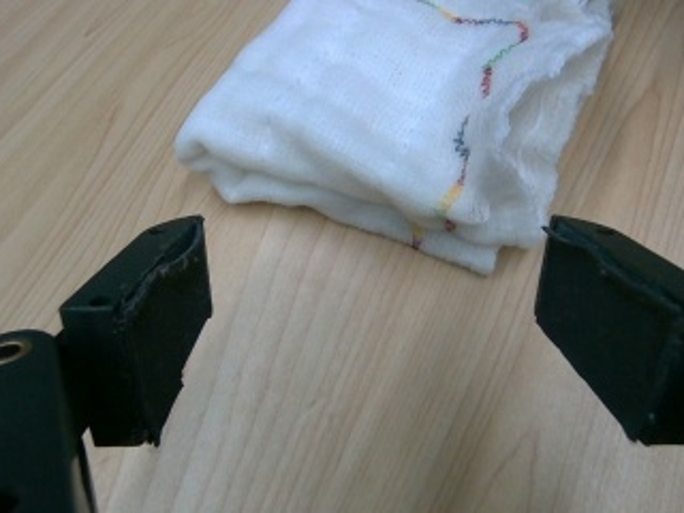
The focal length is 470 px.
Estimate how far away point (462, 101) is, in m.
0.163
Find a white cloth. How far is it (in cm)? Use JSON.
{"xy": [383, 116], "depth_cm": 16.7}
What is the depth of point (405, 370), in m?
0.152
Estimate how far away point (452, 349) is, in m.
0.152
